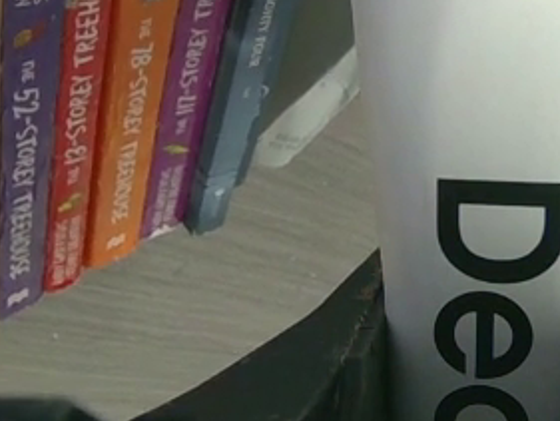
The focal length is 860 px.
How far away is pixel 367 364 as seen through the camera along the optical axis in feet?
0.34

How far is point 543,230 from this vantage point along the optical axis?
0.09 m

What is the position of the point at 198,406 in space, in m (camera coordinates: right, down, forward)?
(-0.007, 0.018, 0.085)

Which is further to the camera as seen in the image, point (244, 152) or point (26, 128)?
point (244, 152)

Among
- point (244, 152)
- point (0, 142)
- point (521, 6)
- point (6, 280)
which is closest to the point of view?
point (521, 6)

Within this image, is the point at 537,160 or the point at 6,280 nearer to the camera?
the point at 537,160

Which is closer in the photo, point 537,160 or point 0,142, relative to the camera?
point 537,160

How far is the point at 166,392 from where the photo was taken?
54.2cm

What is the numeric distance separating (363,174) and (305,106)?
23.8 centimetres

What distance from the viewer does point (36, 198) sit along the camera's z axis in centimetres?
31.9

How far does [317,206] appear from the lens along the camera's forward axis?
0.61m

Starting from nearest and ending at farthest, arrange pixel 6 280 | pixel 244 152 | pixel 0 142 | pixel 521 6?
pixel 521 6 < pixel 0 142 < pixel 6 280 < pixel 244 152

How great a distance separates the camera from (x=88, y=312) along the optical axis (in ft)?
1.68

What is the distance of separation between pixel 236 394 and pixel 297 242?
20.30 inches

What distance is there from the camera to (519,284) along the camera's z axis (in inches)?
3.80

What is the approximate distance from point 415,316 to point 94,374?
1.420 feet

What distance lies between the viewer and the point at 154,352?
0.54 meters

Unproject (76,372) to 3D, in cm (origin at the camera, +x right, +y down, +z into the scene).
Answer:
(-10.3, 8.6, 50.8)

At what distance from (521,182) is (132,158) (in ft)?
0.87

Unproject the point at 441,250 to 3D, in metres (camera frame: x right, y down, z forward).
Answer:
(0.018, 0.005, 0.097)

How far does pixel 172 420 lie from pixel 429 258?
0.03m

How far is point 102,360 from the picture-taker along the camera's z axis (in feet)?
1.70

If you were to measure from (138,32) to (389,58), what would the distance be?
21.4cm
